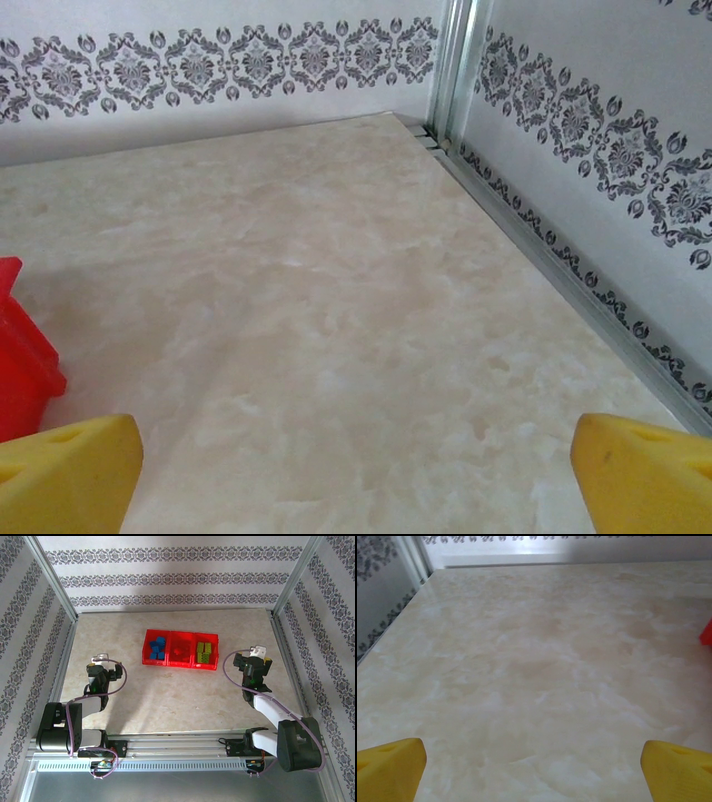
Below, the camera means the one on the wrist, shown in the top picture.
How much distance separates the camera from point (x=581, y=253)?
39.6 cm.
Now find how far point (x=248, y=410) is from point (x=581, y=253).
31.9 cm.
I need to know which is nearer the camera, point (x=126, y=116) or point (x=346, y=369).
Point (x=346, y=369).
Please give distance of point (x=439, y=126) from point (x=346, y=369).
37.7 cm.
